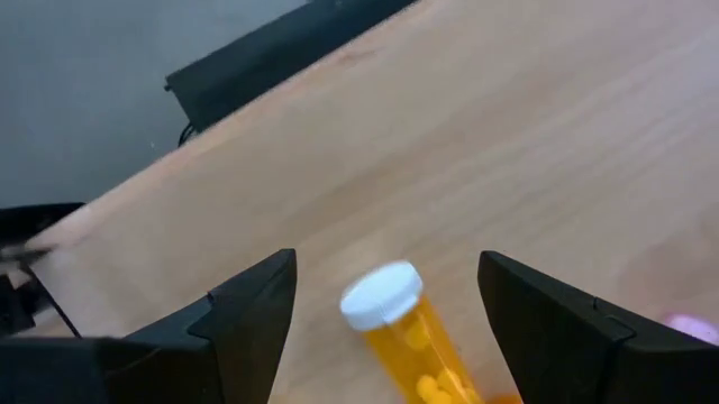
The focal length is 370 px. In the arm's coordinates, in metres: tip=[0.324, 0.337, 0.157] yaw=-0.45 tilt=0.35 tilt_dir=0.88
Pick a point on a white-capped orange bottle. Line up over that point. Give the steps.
White-capped orange bottle: at (385, 306)
Spot straight below the gripper: (390, 263)
Gap right in the image ≈ -0.004 m
Gap up in the image ≈ -0.011 m
Image right, in the arm's axes = (cos(yaw), sin(yaw)) = (cos(-0.45), sin(-0.45)) = (0.900, -0.435)
Image up, in the arm's axes = (-sin(yaw), cos(yaw)) = (0.435, 0.900)
Move = gap right × image right + gap up × image up = -0.004 × (0.900, -0.435) + (-0.011) × (0.435, 0.900) = (-0.008, -0.008) m
Goal = tip + move = (0.324, 0.337) + (-0.008, -0.008) = (0.316, 0.329) m
Distance to move = √((-0.008)² + (-0.008)²) = 0.011 m
Lined up to begin with (within 0.02 m)? 0.011 < 0.02, so yes
